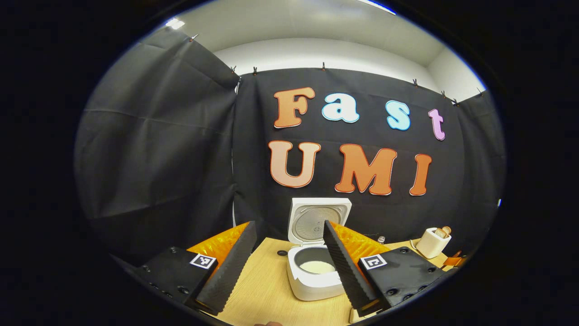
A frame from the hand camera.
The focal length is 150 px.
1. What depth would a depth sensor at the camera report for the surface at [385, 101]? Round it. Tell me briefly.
The surface at [385, 101] sits about 28 inches away.
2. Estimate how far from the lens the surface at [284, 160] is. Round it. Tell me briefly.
Maybe 36 inches.
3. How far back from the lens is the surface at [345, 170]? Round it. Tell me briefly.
31 inches.
